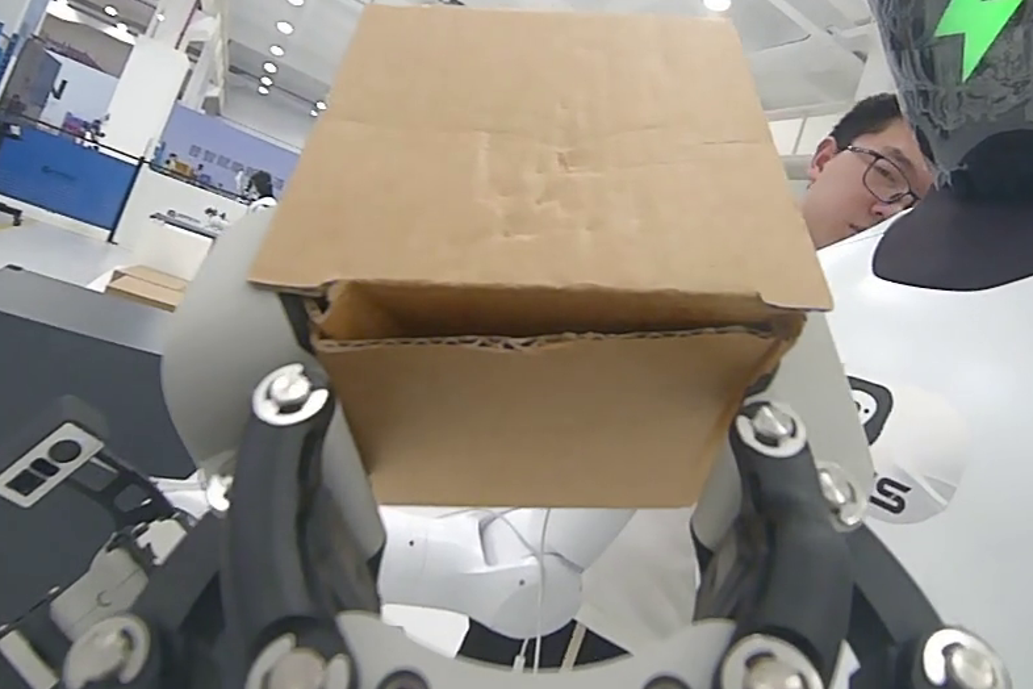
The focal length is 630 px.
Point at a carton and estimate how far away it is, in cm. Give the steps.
Location: (534, 249)
Opposite edges: (257, 250), (821, 272)
Span in the image = √((821 − 257)² + (272 − 250)²) = 564 px
Physical span ≈ 8.6 cm
Depth = focal length × physical span ÷ span in the image = 630 × 8.6 ÷ 564 = 9.6 cm
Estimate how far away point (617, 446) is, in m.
0.120
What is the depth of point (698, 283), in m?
0.093
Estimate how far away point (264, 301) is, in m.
0.095
